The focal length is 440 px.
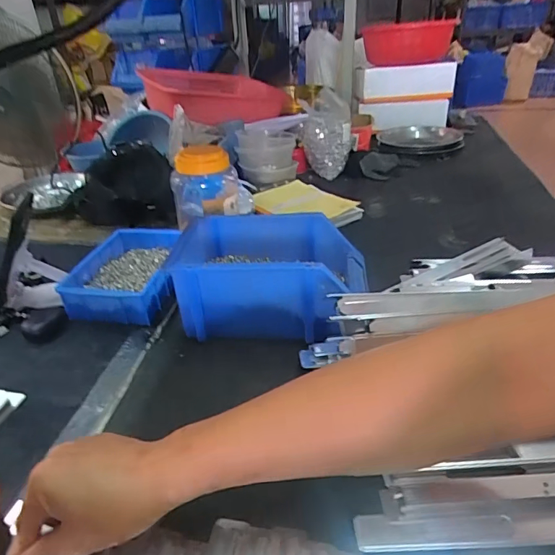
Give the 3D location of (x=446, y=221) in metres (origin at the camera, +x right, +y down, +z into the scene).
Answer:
(0.299, -0.099, 0.798)

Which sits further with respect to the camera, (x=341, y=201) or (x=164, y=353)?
(x=341, y=201)

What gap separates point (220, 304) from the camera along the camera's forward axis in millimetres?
519

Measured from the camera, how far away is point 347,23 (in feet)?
4.459

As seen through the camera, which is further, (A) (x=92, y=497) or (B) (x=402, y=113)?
(B) (x=402, y=113)

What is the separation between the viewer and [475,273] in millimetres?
568

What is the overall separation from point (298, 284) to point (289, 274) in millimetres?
19

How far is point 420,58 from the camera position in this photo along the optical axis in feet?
3.865

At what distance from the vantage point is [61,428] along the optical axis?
0.451 meters

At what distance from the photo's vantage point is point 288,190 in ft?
3.037

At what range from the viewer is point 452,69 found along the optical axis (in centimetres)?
120.0

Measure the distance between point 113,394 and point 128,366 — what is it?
45mm

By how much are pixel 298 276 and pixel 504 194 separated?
0.571 metres

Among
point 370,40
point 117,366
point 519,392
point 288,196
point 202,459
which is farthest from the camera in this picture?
point 370,40

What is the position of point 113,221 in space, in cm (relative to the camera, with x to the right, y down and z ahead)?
(-32.8, -11.2, 86.8)

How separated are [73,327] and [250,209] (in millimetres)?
406

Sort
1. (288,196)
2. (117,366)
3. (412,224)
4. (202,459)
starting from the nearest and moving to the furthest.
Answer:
(202,459) → (117,366) → (412,224) → (288,196)

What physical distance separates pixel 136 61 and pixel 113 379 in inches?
45.27

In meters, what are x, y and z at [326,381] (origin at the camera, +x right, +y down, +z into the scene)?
(0.034, 0.074, 0.309)

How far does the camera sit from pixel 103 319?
23.94 inches

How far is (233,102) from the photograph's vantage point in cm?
101.5

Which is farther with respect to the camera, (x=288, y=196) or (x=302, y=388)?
(x=288, y=196)

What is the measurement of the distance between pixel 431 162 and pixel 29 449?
0.995 metres
